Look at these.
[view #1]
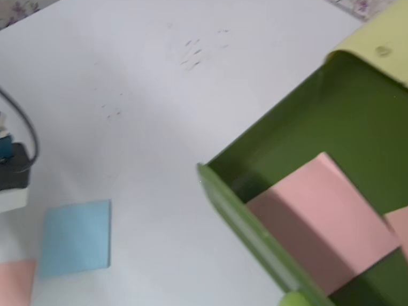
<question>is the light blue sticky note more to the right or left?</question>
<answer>Left</answer>
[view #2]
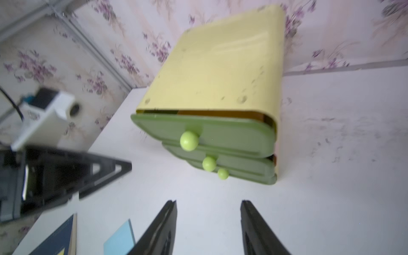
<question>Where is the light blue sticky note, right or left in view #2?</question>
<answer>Left</answer>
